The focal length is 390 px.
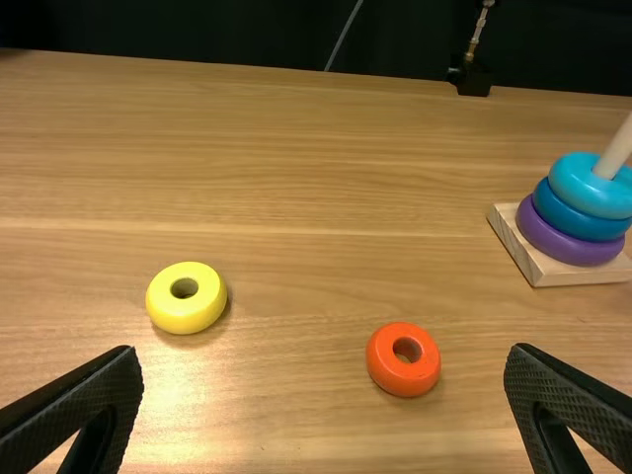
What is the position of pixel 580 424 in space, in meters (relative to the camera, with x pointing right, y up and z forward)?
(0.041, -0.030, 0.061)

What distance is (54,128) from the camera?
15.26 inches

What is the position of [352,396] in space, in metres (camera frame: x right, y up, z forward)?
(0.018, -0.090, 0.216)

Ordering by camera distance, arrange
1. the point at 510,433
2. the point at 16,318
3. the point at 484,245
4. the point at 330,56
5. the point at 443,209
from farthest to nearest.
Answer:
the point at 330,56 > the point at 443,209 > the point at 484,245 > the point at 16,318 > the point at 510,433

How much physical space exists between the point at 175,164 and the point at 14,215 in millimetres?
131

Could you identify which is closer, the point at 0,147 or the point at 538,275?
the point at 538,275

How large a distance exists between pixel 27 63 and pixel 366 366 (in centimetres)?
56.5

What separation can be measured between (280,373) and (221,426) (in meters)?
0.042

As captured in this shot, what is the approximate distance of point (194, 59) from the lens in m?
0.567

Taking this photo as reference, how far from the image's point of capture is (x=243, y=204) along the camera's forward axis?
33.0cm

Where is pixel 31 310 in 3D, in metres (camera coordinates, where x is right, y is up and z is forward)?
(-0.177, -0.046, 0.235)

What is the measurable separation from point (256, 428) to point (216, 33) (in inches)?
21.06

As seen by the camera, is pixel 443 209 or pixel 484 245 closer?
pixel 484 245

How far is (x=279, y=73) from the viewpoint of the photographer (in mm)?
548

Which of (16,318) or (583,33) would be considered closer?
(16,318)

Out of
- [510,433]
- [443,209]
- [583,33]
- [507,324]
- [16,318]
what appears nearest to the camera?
[510,433]

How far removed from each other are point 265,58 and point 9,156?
1.181ft

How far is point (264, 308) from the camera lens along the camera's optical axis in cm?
25.4

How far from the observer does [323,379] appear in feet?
0.727

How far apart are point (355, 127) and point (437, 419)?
0.332 meters

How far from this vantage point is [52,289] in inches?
9.77

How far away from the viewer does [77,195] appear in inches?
12.52

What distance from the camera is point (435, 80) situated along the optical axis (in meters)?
0.640
